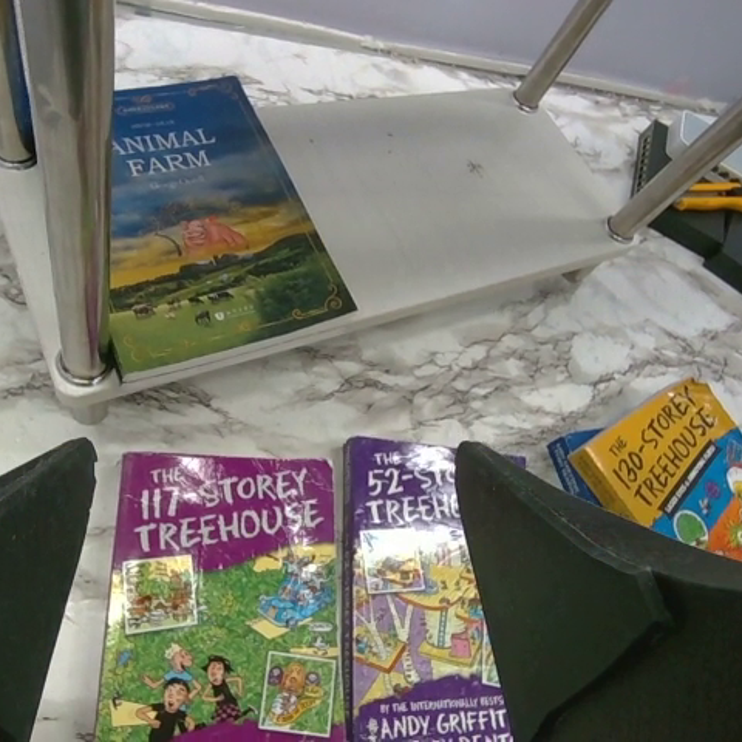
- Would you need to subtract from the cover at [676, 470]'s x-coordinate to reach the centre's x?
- Yes
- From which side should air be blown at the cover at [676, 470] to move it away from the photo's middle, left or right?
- Left
